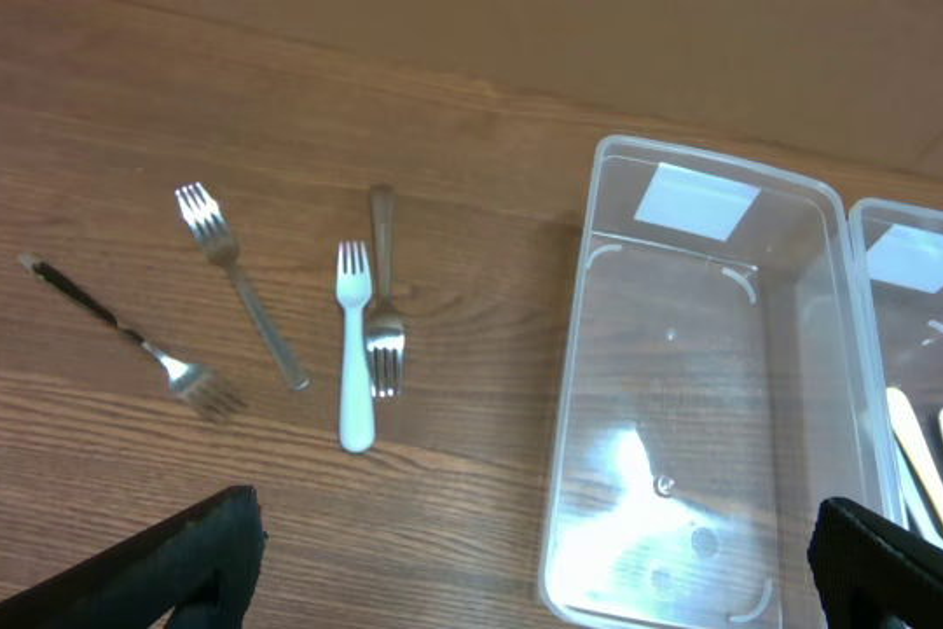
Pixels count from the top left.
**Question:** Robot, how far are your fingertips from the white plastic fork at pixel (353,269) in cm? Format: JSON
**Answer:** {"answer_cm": 36.5}

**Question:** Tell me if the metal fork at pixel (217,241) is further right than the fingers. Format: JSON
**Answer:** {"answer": false}

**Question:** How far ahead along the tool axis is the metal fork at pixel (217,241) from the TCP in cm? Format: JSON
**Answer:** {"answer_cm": 33.2}

